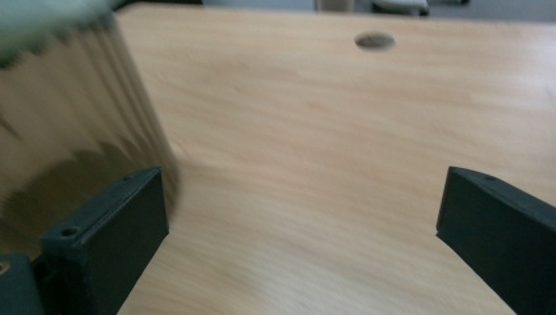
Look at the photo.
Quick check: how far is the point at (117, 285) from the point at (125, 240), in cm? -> Approx. 1.0 centimeters
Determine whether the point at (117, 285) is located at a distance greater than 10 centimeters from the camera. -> Nope
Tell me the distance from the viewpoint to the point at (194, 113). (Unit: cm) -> Approx. 30.9 centimeters
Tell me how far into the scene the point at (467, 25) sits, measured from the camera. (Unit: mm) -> Approx. 368 millimeters
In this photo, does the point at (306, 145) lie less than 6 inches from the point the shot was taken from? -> Nope
